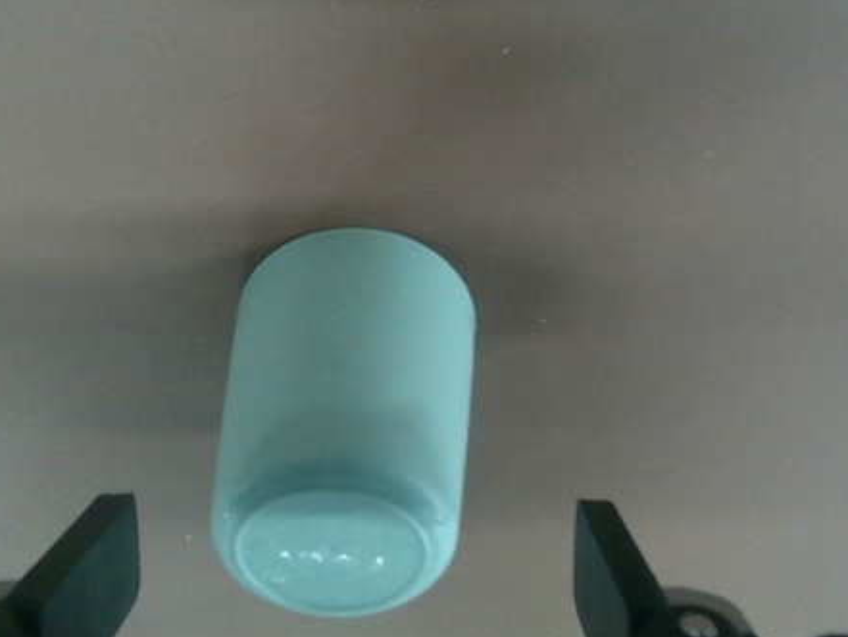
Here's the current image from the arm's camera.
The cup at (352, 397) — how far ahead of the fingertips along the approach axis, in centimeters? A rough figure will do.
1 cm ahead.
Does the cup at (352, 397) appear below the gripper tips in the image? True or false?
False.
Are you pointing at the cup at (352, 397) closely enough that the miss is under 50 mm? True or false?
True.
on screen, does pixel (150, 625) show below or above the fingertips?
Pixel (150, 625) appears below the fingertips in the image.
